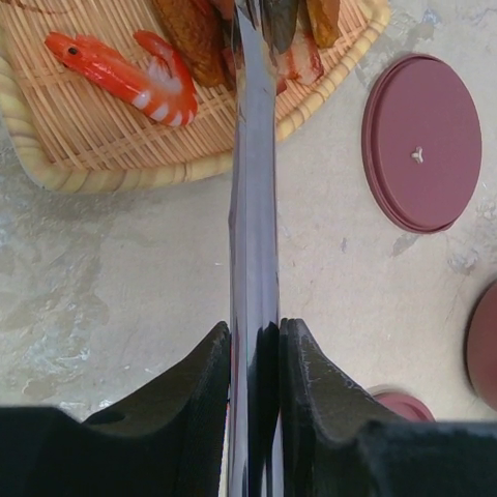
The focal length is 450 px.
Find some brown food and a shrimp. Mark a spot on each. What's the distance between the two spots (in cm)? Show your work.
Brown food: at (198, 49), depth ≈ 23.4 cm
Shrimp: at (155, 88), depth ≈ 21.5 cm
Gap across the image ≈ 3.2 cm
Depth gap = 23.4 - 21.5 = 1.9 cm
Distance = √(gap across the image² + depth gap²) = √(3.2² + 1.9²) = 3.7 cm
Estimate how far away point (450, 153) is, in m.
0.38
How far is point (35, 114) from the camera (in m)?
0.18
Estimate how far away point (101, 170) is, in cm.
19.8
